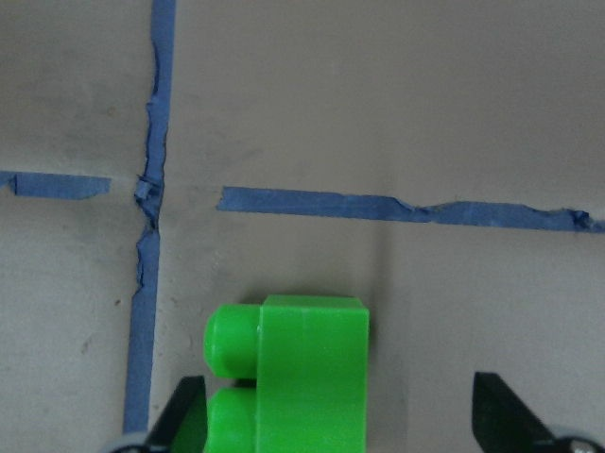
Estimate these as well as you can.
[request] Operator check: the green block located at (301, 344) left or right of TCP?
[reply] Left
